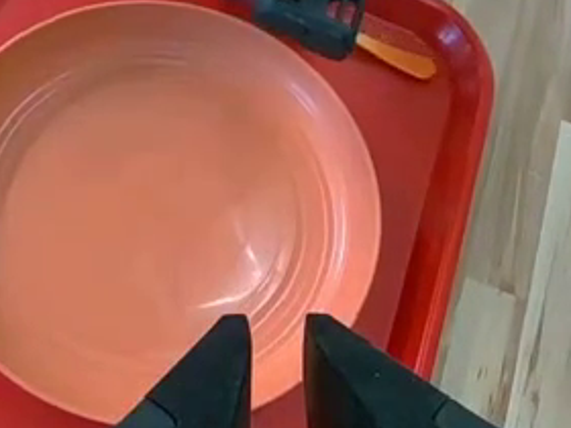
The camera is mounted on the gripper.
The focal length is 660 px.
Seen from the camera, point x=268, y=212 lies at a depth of 40.6cm.
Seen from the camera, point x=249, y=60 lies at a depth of 42.0cm.
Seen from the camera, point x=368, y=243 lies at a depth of 38.5cm.
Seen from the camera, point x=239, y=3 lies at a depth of 46.5cm.
